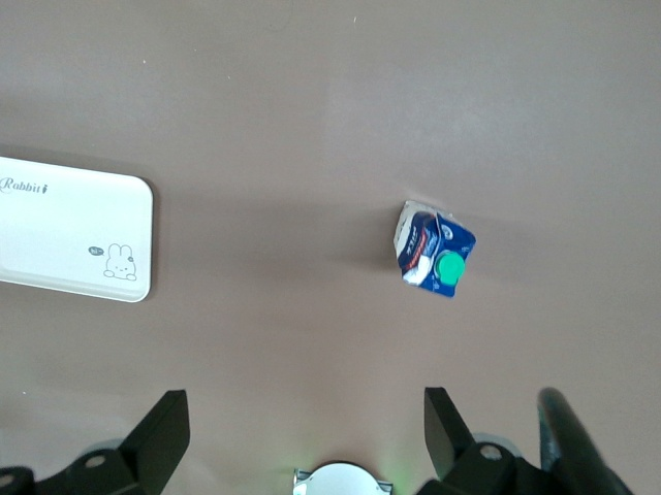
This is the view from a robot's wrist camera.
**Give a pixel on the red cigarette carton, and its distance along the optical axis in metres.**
Red cigarette carton not found.

**Out of the spot at (515, 467) and the spot at (325, 324), which one is the farther away?**
The spot at (325, 324).

**Point to a carton.**
(434, 249)

